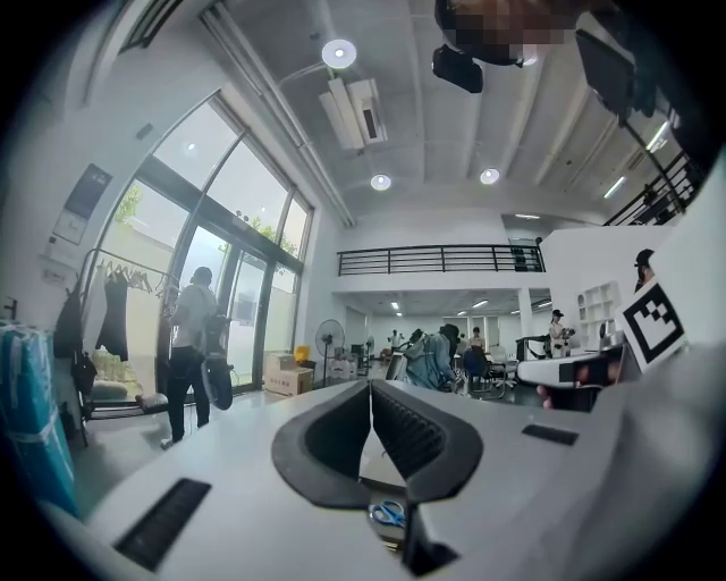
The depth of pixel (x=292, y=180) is 330 centimeters.
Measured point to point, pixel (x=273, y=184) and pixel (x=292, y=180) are 56 centimeters apart.
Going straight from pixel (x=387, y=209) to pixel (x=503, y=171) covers 387 centimeters.
